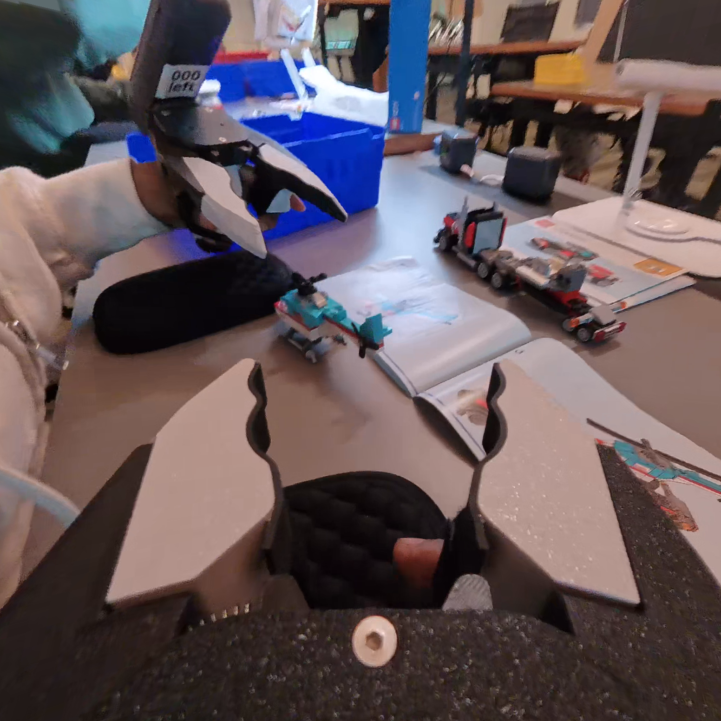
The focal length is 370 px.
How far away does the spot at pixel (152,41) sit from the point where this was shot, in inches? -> 10.8 inches
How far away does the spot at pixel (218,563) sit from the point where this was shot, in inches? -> 2.5 inches
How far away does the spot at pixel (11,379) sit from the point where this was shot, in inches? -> 8.3 inches
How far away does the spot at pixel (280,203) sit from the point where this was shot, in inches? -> 14.3 inches
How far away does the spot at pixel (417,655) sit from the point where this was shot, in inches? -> 1.8 inches
